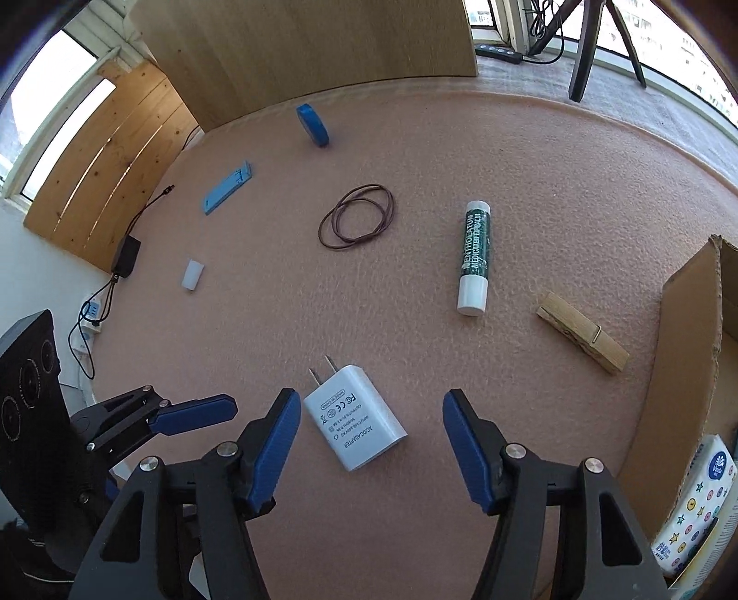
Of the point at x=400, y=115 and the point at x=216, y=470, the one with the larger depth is the point at x=400, y=115.
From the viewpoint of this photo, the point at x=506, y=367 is 137 mm away.
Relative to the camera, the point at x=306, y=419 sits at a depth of 168 mm.
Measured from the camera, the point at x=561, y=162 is 154 mm away.
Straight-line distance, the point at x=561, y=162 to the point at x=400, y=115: 159 mm.
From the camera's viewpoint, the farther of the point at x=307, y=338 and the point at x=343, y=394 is the point at x=307, y=338.
